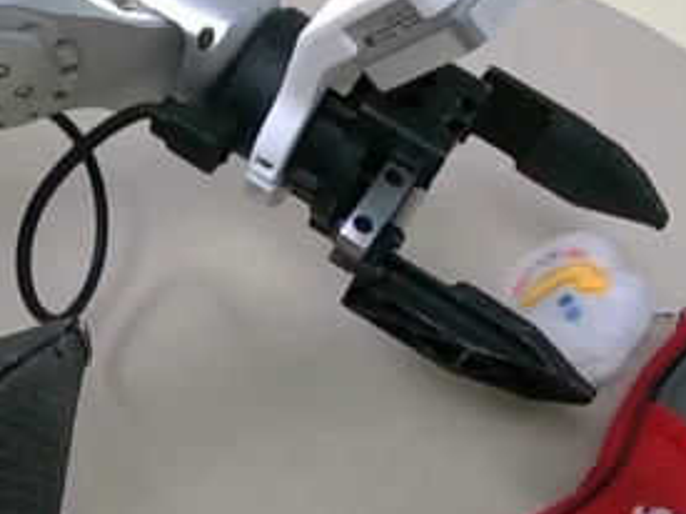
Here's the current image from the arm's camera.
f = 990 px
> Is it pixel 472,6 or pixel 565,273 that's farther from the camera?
Pixel 565,273.
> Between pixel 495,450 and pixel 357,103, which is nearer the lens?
Pixel 357,103.
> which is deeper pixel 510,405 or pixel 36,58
Pixel 510,405.
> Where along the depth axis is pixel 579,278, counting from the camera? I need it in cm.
34.6 cm.
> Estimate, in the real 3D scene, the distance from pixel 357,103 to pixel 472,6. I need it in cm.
5.5 cm.
